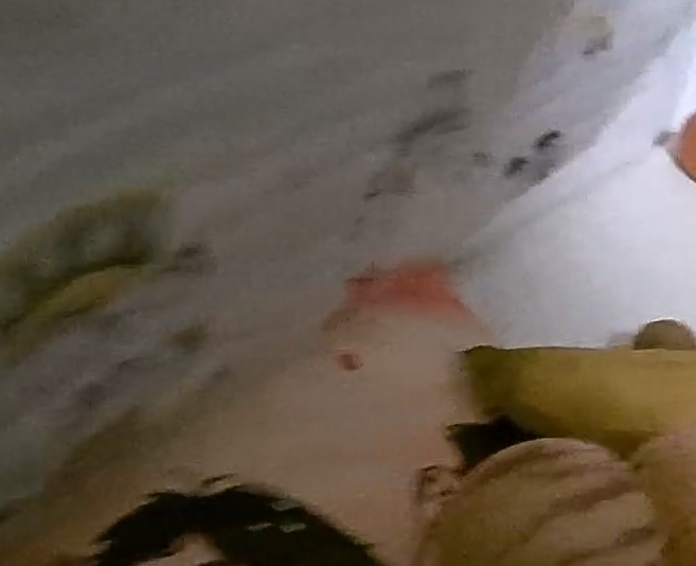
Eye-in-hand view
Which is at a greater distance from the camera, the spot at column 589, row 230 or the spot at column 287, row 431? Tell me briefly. The spot at column 589, row 230 is farther.
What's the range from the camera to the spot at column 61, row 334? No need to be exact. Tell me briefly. About 12 cm from the camera.
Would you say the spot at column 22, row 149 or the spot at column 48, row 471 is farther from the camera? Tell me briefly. The spot at column 48, row 471 is the farther one.
